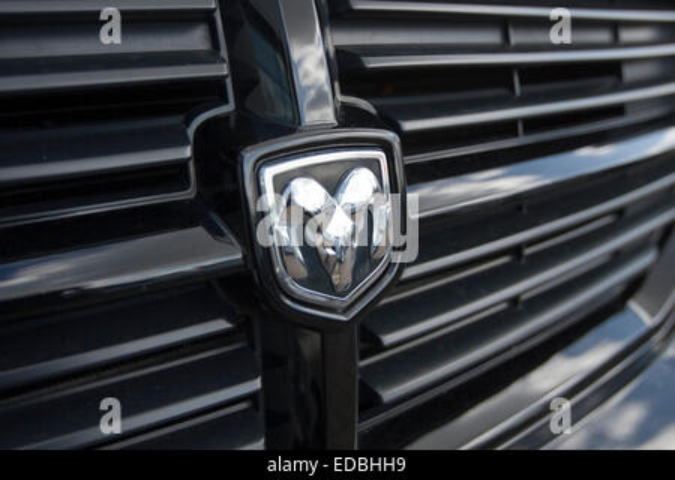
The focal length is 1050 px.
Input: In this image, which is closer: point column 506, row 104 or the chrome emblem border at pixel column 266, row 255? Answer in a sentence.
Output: That's the chrome emblem border at pixel column 266, row 255.
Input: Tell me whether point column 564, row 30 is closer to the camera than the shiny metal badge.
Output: No.
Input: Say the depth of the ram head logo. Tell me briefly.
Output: 77.3 cm or so.
